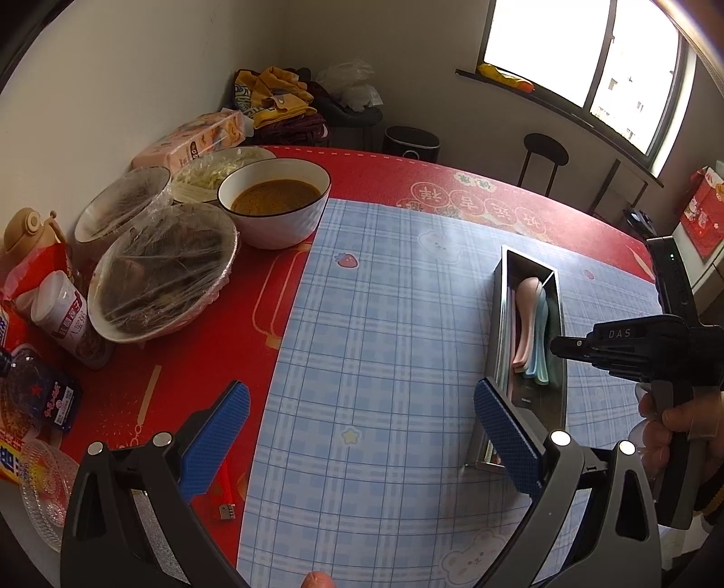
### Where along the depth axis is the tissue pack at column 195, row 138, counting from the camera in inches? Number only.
16.0

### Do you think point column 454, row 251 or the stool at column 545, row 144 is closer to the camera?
point column 454, row 251

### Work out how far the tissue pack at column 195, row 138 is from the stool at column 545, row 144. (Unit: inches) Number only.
53.1

